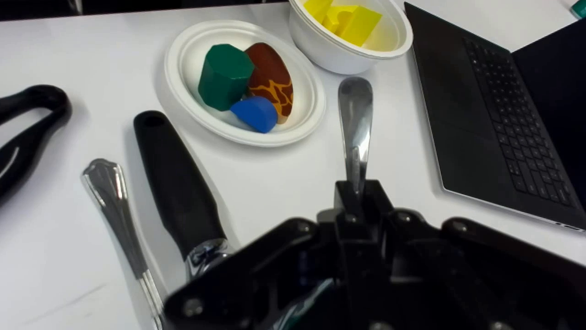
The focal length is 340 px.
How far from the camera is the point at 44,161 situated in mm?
220

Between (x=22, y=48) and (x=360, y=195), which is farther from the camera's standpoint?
(x=22, y=48)

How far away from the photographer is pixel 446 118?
0.42 m

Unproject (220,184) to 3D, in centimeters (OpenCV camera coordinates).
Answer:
(-5.9, 1.5, 26.2)

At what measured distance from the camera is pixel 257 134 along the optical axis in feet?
0.91

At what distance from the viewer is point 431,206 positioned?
34.3 cm

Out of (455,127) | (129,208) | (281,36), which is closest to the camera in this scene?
(129,208)

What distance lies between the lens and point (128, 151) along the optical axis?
247 mm

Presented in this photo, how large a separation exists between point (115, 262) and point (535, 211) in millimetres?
432

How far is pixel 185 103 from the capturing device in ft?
0.88

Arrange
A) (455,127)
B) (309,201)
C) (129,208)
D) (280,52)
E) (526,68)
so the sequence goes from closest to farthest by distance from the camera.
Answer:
(129,208), (309,201), (280,52), (455,127), (526,68)

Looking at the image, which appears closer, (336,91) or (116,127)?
(116,127)

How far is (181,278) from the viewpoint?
0.711ft

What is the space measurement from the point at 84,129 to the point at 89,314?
0.13 m

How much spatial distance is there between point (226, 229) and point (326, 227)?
13.4 centimetres

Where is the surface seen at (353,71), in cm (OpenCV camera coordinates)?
(6.6, -10.7, 38.2)

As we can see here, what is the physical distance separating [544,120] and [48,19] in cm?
62.9

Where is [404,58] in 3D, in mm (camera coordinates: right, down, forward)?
(153, -151, 471)

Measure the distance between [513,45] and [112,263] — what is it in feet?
2.45

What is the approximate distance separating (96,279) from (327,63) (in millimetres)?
288

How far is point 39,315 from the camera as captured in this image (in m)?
0.18

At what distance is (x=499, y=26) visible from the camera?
669 millimetres

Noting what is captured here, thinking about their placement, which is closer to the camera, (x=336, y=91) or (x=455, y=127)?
(x=336, y=91)
